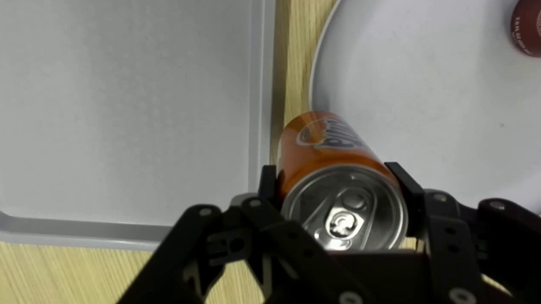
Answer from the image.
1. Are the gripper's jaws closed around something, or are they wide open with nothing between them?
The gripper is closed around an orange can.
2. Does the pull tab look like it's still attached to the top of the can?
Yes, the pull tab is still attached to the lid.
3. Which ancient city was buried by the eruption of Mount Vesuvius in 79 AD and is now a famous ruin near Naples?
Pompeii was buried by that eruption.
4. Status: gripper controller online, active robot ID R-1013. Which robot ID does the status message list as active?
The active robot ID is R-1013.
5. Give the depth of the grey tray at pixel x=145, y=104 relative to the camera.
approx. 273 millimeters
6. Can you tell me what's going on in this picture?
A black gripper holds an orange drink can above a light wooden surface, with a grey rectangular tray on the left and a round light-grey plate on the right that has a dark red object near its edge.
